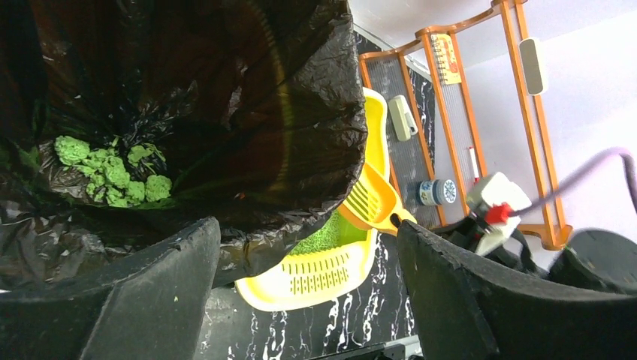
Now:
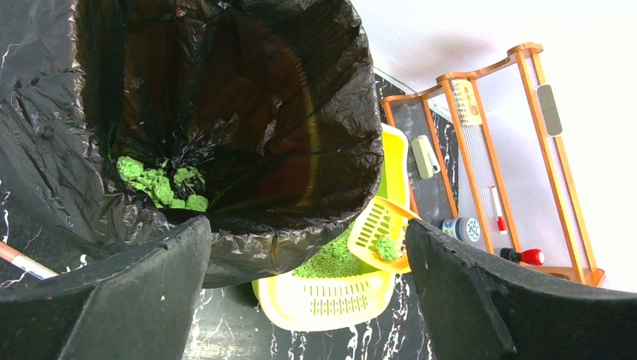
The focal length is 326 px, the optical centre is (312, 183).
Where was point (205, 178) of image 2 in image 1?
[165, 156]
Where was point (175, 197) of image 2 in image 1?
[132, 179]
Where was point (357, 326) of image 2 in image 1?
[338, 297]
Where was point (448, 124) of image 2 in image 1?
[424, 82]
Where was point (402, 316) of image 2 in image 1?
[381, 280]
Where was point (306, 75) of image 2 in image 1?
[274, 34]
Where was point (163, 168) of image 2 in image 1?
[114, 147]
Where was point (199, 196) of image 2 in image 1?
[160, 176]
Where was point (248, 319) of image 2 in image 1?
[225, 301]
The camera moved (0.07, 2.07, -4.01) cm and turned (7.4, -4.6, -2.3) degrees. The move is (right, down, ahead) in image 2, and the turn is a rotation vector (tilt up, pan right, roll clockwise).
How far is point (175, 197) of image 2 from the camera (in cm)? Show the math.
Same point in image 1: (132, 179)
Lens distortion: small
Without the rotation = (132, 179) rotated by (-7.4, 4.6, 2.3) degrees = (163, 214)
Parallax in y = 214 - 197 = 17 px
Pixels from centre = 214 - 183 = 31 px
Depth = (focal length * move down - pixels from centre * move ahead) / parallax = (326 * 2.07 - 31 * (-4.01)) / 17 = (674.82 - (-124.31)) / 17 = 799.13 / 17 = 47.0 cm
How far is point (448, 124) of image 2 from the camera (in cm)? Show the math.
Same point in image 1: (424, 82)
Lens distortion: small
Without the rotation = (424, 82) rotated by (-7.4, 4.6, 2.3) degrees = (453, 129)
Parallax in x = 453 - 448 = 5 px, too small to triangulate
Depth ≈ 97.6 cm
